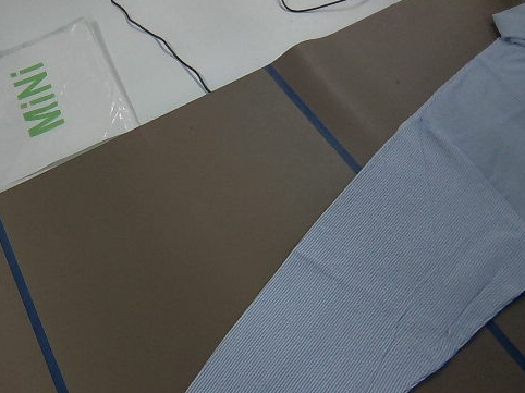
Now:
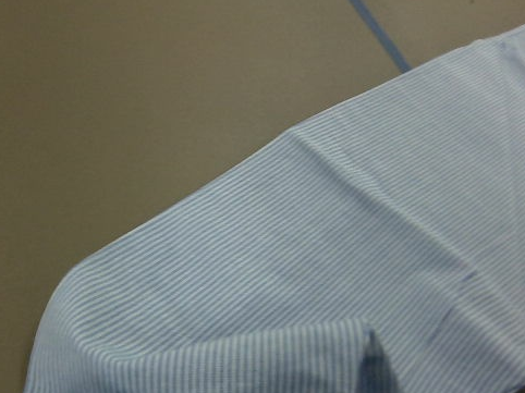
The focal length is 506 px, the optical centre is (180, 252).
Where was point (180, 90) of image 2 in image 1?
[254, 216]
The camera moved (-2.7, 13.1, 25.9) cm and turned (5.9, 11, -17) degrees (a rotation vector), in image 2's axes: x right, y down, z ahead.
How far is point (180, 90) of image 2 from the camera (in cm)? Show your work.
Same point in image 1: (254, 216)
Lens distortion: small
Without the rotation = (254, 216) rotated by (-5.9, -11, 17) degrees = (157, 276)
Shift in y = 276 - 90 = 186 px
Pixels from centre = 276 - 252 = 24 px
Depth = (focal length * move down - pixels from centre * move ahead) / shift = (506 * 13.1 - 24 * 25.9) / 186 = (6628.6 - 621.6) / 186 = 6007 / 186 = 32.3 cm
